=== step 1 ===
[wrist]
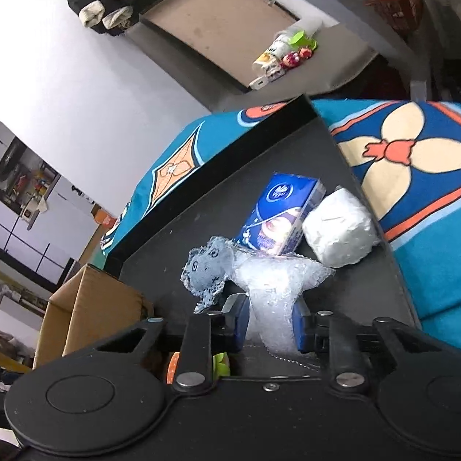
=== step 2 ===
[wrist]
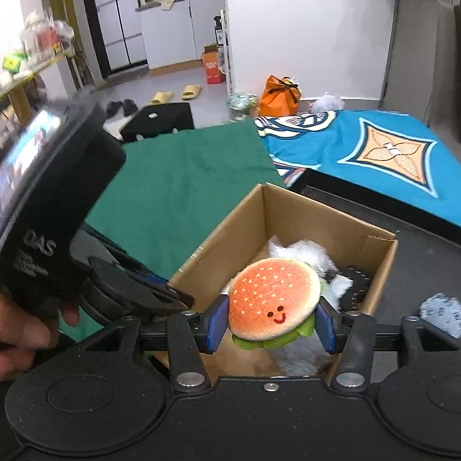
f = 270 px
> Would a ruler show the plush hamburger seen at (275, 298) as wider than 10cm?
no
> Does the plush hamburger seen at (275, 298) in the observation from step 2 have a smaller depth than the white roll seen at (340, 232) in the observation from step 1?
yes
